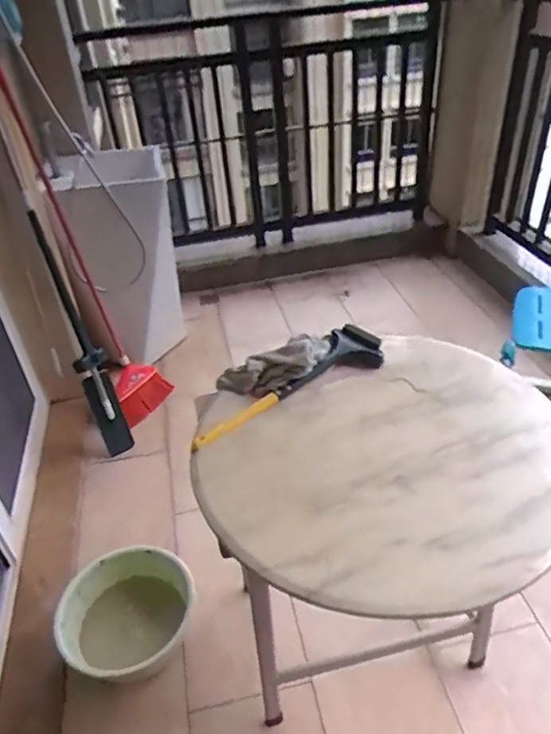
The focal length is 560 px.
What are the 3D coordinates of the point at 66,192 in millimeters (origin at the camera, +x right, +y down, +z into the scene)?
(-832, -696, 2230)

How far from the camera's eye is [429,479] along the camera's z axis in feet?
3.11

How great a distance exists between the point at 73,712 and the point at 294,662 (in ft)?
1.82

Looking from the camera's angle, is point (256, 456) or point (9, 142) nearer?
point (256, 456)

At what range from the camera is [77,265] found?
1.93 meters

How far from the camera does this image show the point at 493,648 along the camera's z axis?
1371 millimetres

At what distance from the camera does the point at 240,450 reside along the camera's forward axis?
3.370 ft

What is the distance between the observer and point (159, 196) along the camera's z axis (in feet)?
7.11

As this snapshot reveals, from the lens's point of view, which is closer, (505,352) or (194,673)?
(194,673)

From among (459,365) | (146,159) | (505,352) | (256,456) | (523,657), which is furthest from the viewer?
(146,159)

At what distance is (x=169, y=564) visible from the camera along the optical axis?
154.1cm

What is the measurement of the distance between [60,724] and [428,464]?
1.08m

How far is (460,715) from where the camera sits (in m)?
1.26

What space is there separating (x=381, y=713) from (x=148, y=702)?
552 millimetres

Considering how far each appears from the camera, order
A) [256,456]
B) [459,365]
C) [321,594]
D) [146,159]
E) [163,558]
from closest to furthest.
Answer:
[321,594] → [256,456] → [459,365] → [163,558] → [146,159]

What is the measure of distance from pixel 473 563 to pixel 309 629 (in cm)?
55.4

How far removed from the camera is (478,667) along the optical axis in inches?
52.56

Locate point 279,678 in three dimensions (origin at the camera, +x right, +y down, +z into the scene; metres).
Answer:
(0.009, 0.676, 1.215)

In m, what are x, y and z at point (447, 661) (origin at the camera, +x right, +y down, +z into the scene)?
(0.417, 0.714, 1.356)

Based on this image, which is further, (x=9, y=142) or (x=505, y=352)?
(x=505, y=352)

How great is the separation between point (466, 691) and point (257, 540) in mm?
806

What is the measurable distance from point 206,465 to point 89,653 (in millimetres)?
759

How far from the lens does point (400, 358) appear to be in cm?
119.7
